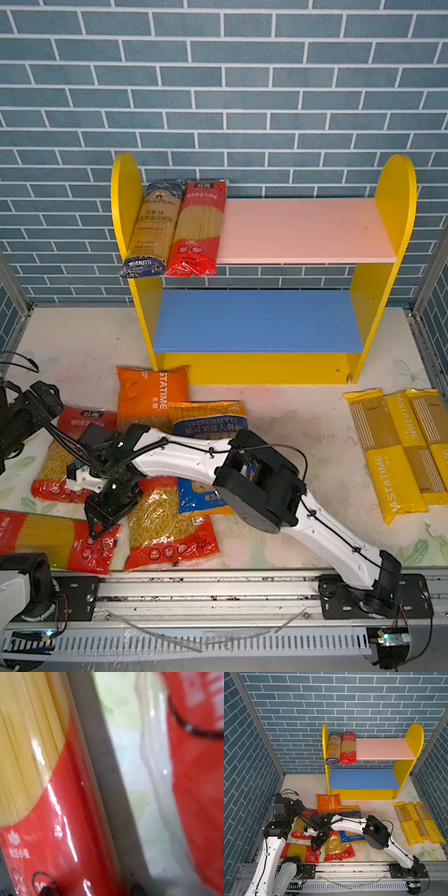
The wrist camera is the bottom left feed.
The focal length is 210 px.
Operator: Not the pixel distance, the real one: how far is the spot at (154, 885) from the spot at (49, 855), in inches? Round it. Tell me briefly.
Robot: Approximately 2in.
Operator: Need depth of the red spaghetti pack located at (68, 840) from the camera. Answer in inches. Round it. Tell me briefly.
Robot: Somewhere near 3in.
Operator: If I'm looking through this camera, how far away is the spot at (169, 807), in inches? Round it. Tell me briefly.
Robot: Maybe 3in.
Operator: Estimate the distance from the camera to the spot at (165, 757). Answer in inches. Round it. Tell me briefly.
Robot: Close to 3in.
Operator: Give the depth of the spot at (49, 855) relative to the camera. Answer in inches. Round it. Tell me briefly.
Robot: About 3in from the camera.
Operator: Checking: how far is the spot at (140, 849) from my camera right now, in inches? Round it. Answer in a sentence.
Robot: I'd say 4in.
